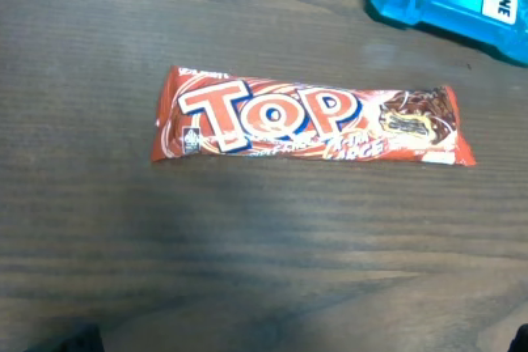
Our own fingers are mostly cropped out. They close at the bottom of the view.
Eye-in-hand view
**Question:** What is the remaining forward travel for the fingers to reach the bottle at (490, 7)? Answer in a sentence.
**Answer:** The remaining forward travel before the fingers are even with the bottle at (490, 7) is 23.3 centimetres.

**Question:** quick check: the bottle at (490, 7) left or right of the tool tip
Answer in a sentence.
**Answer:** Relative to the end effector, the bottle at (490, 7) falls on the right.

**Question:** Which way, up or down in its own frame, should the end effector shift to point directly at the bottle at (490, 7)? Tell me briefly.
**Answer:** You'd move up.

